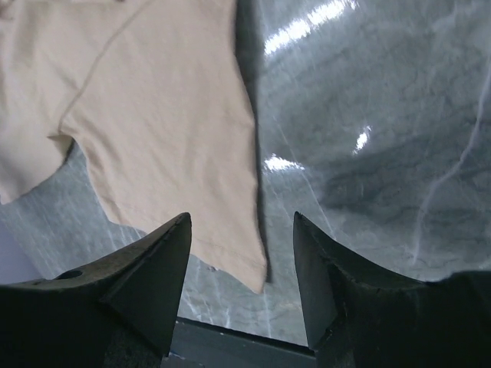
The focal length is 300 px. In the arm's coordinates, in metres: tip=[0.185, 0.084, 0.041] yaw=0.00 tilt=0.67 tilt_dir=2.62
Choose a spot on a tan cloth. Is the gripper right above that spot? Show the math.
Tan cloth: at (135, 80)
Where the gripper would land: (274, 191)
Gap right in the picture ~ -0.104 m
Gap up in the picture ~ 0.049 m
Picture right, in the arm's axes = (cos(yaw), sin(yaw)) = (cos(0.00), sin(0.00)) = (1.000, 0.000)
Picture up, in the arm's axes = (-sin(yaw), cos(yaw)) = (0.000, 1.000)
Move = gap right * picture right + gap up * picture up = -0.104 * (1.000, 0.000) + 0.049 * (0.000, 1.000) = (-0.104, 0.049) m
New position = tip + move = (0.185, 0.084) + (-0.104, 0.049) = (0.081, 0.133) m
Distance to move = sqrt((-0.104)**2 + 0.049**2) = 0.115 m
Lined up (within 0.02 m)? 0.115 >= 0.02, so no
